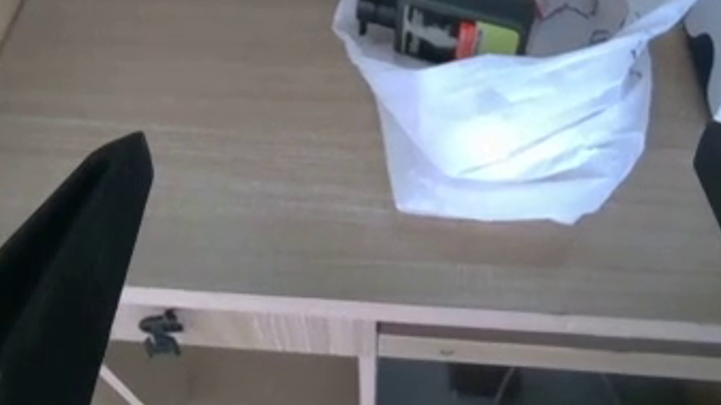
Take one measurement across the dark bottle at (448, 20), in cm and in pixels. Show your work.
Physical size: about 12.6 cm
Edges: (358, 0), (527, 38)
Size in the image = sqrt((527 - 358)^2 + (38 - 0)^2) = 173 px
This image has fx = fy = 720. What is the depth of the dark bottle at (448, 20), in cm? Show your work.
Depth = focal length * physical size / size in the image = 720 * 12.6 / 173 = 52.4 cm
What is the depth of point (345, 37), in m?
0.499
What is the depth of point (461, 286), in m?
0.442
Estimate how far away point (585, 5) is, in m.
0.564
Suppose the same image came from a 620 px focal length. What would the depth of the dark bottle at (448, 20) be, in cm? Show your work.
Depth = focal length * physical size / size in the image = 620 * 12.6 / 173 = 45.2 cm
